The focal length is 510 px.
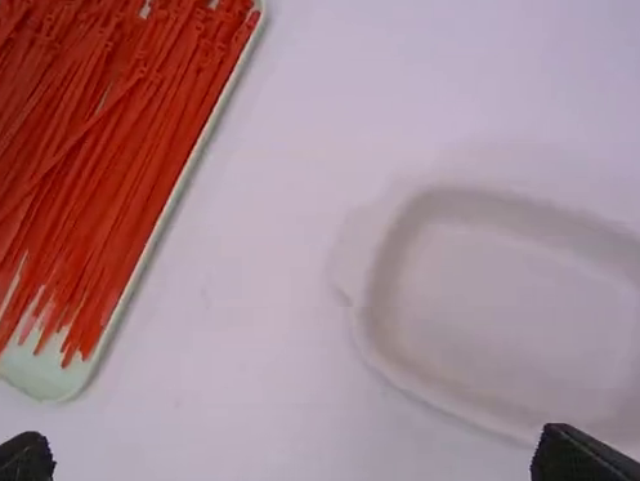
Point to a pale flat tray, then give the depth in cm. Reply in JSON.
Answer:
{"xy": [47, 374], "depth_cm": 36.0}

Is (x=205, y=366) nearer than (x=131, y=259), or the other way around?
(x=205, y=366)

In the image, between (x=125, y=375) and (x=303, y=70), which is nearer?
(x=125, y=375)

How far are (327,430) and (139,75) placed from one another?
0.321 metres

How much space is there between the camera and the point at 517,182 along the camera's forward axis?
14.47 inches

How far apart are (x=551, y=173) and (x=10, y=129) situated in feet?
1.433

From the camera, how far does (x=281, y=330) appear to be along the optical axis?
0.354m

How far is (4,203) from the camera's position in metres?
0.407

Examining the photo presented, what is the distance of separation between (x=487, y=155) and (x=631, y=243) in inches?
4.35

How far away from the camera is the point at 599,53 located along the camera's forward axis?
0.392 metres

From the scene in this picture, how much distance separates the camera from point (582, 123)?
0.376 m

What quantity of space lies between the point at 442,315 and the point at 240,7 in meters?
0.305

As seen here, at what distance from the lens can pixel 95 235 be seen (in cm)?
38.6

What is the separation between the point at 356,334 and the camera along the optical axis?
306 millimetres

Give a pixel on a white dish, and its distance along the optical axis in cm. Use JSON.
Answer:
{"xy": [522, 311], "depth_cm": 33.8}

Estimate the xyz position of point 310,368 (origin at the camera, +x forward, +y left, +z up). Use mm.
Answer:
(343, 6, -88)

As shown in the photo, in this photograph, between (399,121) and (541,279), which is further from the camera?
(399,121)

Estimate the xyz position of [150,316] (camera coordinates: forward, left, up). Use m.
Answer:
(0.368, 0.127, -0.057)

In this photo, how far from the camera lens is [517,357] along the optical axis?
328 mm
